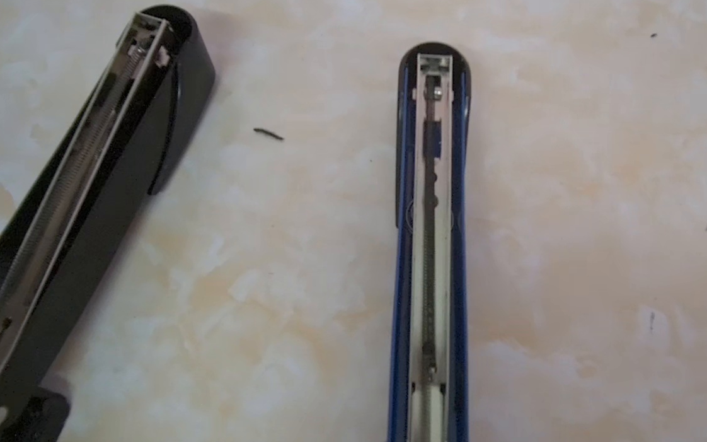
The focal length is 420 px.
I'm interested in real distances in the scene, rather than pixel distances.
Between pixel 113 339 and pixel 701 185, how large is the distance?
0.239 m

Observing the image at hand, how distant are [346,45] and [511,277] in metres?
0.125

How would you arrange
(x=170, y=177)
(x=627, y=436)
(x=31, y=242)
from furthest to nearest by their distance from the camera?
(x=170, y=177) > (x=31, y=242) > (x=627, y=436)

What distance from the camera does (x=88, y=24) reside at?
224 mm

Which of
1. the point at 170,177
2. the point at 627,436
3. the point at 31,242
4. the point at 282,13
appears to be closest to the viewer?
the point at 627,436

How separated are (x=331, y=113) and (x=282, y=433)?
121 millimetres

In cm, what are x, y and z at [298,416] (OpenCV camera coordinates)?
(-1.8, 6.4, 14.8)

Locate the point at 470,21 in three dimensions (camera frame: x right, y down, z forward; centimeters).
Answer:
(5.7, -8.9, 20.2)

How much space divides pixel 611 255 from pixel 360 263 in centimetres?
10.0

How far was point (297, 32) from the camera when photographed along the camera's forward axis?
210mm

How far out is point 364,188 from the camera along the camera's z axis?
177mm

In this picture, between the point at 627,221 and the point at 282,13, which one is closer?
the point at 627,221

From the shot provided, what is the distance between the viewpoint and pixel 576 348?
14.3 centimetres

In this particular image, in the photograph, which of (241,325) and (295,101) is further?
(295,101)

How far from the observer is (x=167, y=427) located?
0.153 m

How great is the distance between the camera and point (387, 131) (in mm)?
186

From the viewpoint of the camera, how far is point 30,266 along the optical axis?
15.2 centimetres

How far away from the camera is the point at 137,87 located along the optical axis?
16.9 cm

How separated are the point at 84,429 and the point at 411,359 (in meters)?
0.115

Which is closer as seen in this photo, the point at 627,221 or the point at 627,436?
the point at 627,436

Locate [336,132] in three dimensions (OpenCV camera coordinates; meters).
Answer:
(-0.006, -0.035, 0.188)

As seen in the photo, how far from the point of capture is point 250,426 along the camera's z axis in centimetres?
14.9

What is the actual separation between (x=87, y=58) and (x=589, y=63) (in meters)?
0.227
